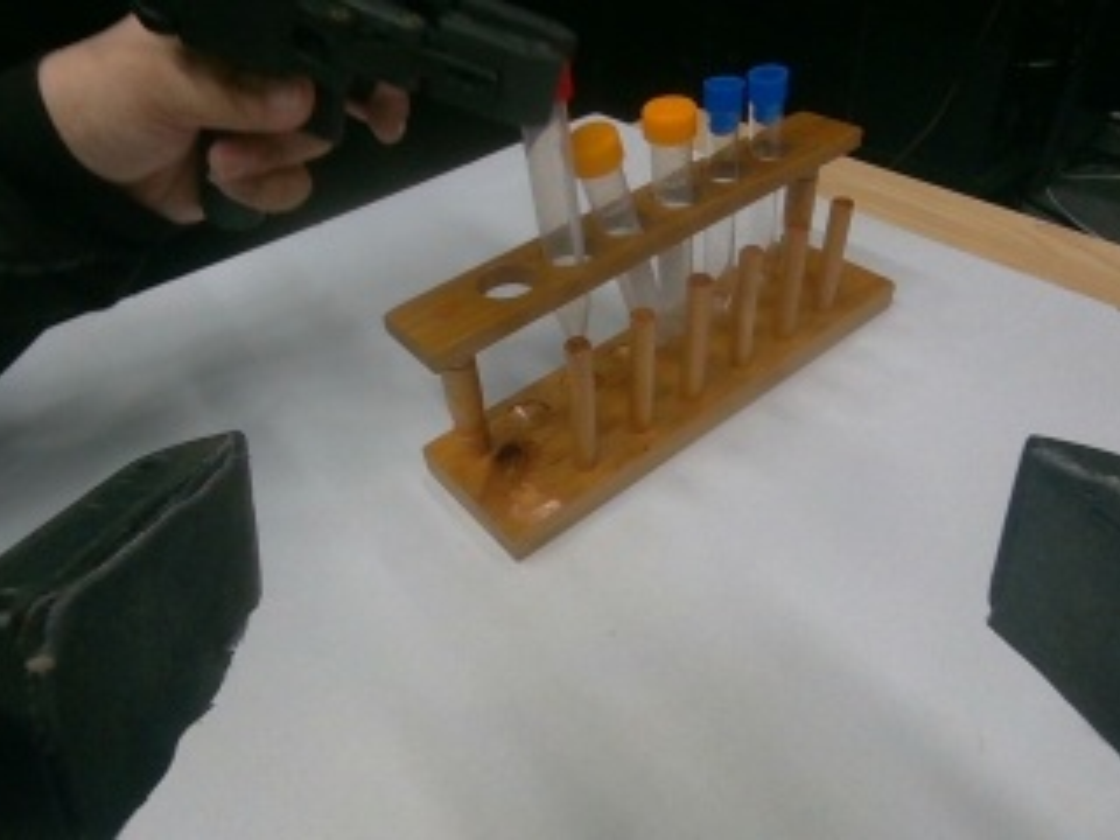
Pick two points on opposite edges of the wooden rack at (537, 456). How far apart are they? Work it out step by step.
True span: about 20.7 cm
Edge pixels: (425, 449), (845, 239)
Span in the image = sqrt((845 - 425)^2 + (449 - 239)^2) = 470 px
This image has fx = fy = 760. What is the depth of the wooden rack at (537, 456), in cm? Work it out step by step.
Distance from the camera = focal length * true span / span in the image = 760 * 20.7 / 470 = 33.5 cm
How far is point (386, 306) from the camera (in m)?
0.438
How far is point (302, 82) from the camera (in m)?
0.241
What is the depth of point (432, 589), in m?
0.287
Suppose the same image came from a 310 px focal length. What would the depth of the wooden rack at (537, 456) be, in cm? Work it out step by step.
Distance from the camera = focal length * true span / span in the image = 310 * 20.7 / 470 = 13.7 cm
